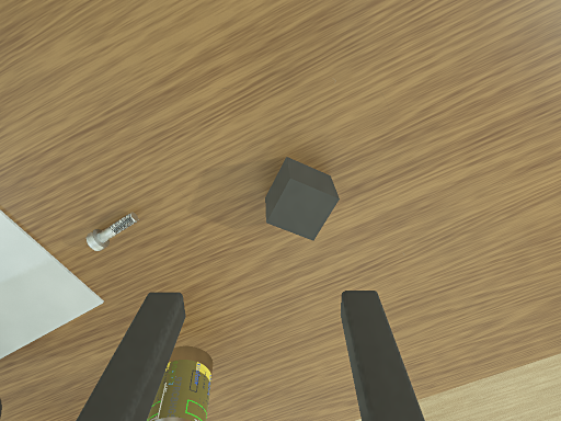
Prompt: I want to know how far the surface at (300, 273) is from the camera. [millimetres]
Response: 321 mm

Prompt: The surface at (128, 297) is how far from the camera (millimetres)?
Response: 325 mm

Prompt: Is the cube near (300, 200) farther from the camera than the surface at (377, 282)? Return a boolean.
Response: false

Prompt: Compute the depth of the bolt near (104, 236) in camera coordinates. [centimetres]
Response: 28.0 cm

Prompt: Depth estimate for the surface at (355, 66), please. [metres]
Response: 0.242 m

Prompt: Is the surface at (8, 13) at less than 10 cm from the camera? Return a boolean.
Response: false

